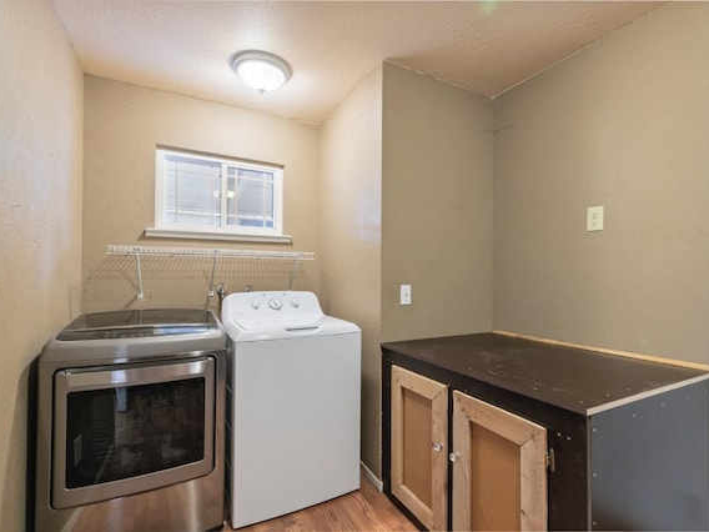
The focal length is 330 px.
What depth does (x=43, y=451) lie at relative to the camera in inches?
50.2

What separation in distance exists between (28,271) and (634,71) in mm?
2676

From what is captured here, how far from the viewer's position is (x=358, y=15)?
1.53 metres

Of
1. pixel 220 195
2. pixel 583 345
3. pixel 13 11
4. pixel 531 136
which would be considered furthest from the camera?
pixel 220 195

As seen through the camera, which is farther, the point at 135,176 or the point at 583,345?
the point at 135,176

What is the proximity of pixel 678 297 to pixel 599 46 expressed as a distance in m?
1.27

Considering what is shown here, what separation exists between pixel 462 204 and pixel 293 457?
68.2 inches

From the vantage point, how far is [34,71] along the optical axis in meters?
1.32

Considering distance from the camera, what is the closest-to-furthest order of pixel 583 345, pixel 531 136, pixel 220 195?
pixel 583 345 < pixel 531 136 < pixel 220 195

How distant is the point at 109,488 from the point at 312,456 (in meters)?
0.85

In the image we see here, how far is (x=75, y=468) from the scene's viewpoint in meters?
1.33

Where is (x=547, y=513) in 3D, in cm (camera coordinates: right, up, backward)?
(59, -75, -100)

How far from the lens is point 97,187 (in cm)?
206

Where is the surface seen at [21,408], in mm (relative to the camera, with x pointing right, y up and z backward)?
(-1208, -520, -1251)

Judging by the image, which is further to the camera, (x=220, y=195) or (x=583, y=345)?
(x=220, y=195)

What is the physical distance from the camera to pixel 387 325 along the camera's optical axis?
6.13ft

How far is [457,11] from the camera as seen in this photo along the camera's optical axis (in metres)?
1.49

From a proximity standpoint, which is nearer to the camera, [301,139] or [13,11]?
[13,11]

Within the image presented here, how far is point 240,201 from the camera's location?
2489 millimetres

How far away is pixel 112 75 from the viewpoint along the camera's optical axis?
2.06m

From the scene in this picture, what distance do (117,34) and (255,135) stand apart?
36.2 inches

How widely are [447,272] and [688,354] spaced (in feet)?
3.66

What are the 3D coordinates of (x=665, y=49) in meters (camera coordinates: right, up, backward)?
(1.34, 0.93, -1.40)
